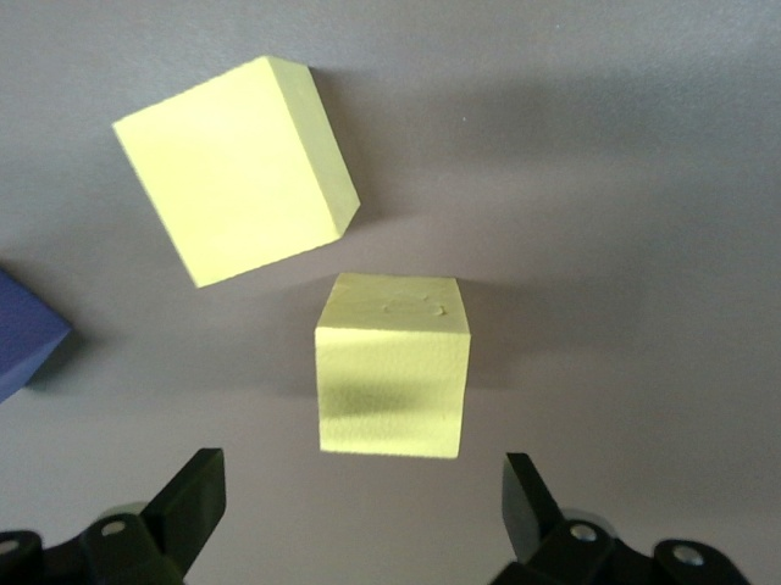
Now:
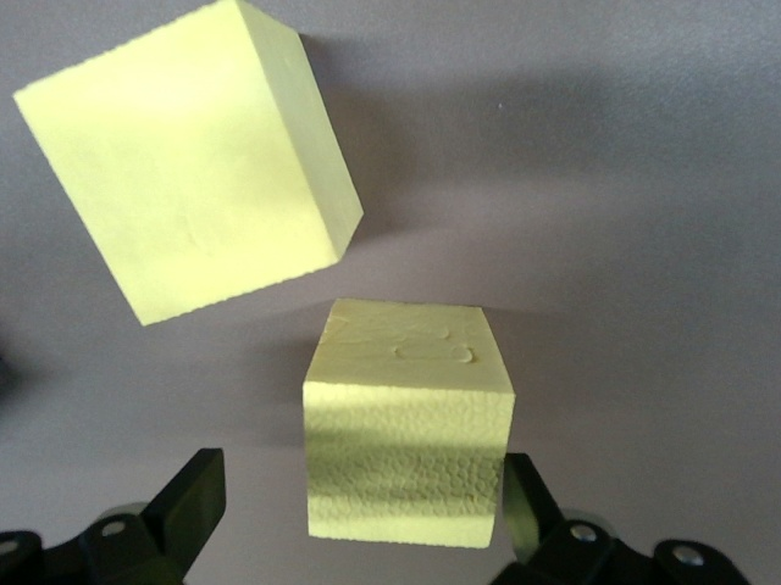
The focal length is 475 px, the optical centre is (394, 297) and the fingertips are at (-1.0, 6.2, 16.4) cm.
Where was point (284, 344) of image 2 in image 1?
[299, 310]
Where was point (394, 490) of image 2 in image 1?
[384, 411]
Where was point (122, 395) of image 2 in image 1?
[167, 355]
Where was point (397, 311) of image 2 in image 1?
[387, 281]
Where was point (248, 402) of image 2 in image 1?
[270, 359]
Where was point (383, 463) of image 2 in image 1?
[375, 389]
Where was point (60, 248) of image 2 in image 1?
[122, 235]
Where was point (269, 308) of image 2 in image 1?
[287, 281]
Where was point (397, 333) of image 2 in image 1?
[386, 296]
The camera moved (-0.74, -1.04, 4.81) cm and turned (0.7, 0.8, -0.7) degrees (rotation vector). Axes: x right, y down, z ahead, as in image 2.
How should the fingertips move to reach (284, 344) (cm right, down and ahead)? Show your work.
In image 1: (299, 310)
Lens distortion: small
Corrected for the turn = (299, 310) rotated by (-0.7, -0.8, 0.7) degrees = (292, 315)
Disparity in y = 315 - 344 = -29 px
Pixels from centre = 315 - 297 = 18 px
Depth = (focal length * move down - pixels from centre * move ahead) / disparity = (475 * (-1.04) - 18 * 4.81) / (-29) = (-494 - 86.58) / (-29) = -580.58 / (-29) = 20.0 cm
Right of the camera = (x - centre x) * depth / focal length = (284 - 394) * 20.0 / 475 = -4.6 cm
Down from the camera = (y - centre y) * depth / focal length = (344 - 297) * 20.0 / 475 = 2.0 cm
Offset = (right, down, depth) - fingertips = (-4.6, 2.0, 20.0) - (-1.0, 6.2, 16.4) = (-3.6, -4.2, 3.6) cm
Between the fingers? no
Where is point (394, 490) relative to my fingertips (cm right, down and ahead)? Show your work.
In image 1: (384, 411)
Lens distortion: small
Corrected for the turn = (384, 411) rotated by (-0.7, -0.8, 0.7) degrees = (376, 417)
Disparity in y = 417 - 490 = -73 px
Pixels from centre = 417 - 297 = 120 px
Depth = (focal length * move down - pixels from centre * move ahead) / disparity = (475 * (-1.04) - 120 * 4.81) / (-73) = (-494 - 577.2) / (-73) = -1071.2 / (-73) = 14.7 cm
Right of the camera = (x - centre x) * depth / focal length = (394 - 394) * 14.7 / 475 = 0.0 cm
Down from the camera = (y - centre y) * depth / focal length = (490 - 297) * 14.7 / 475 = 6.0 cm
Offset = (right, down, depth) - fingertips = (0.0, 6.0, 14.7) - (-1.0, 6.2, 16.4) = (1.0, -0.2, -1.7) cm
Between the fingers? yes
